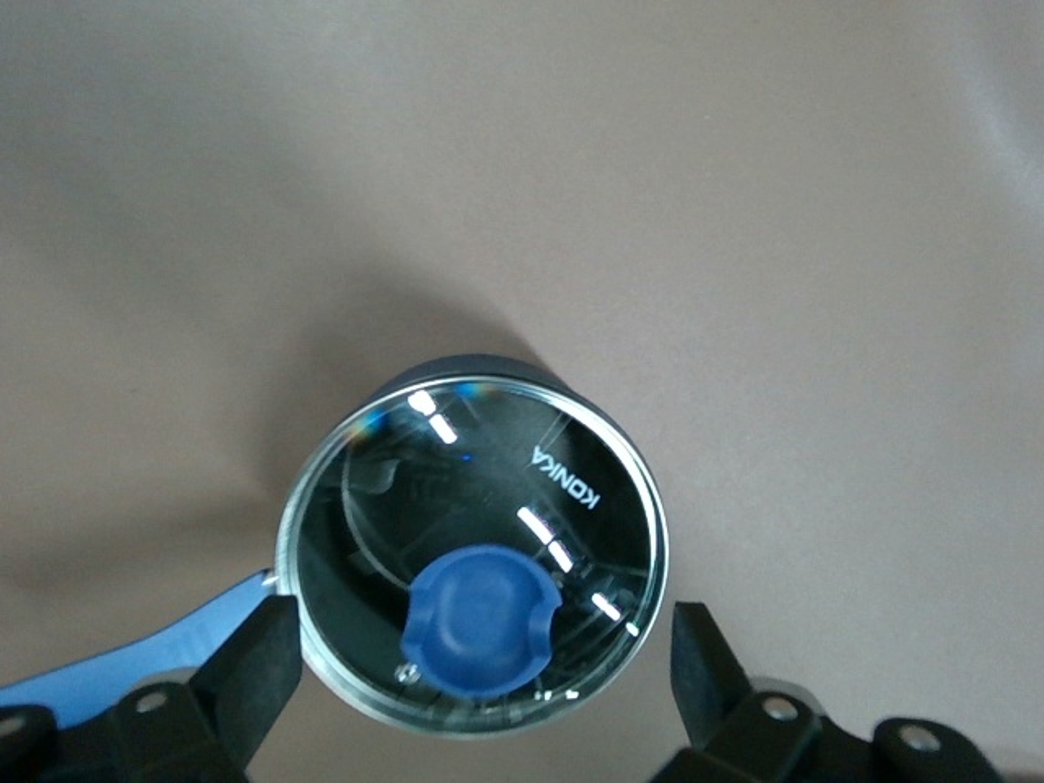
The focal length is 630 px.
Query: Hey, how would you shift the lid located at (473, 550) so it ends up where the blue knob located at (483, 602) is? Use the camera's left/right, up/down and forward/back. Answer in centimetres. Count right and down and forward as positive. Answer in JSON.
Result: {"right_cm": 0.3, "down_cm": 2.2, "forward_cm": 1.1}
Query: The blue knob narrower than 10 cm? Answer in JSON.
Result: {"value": true}
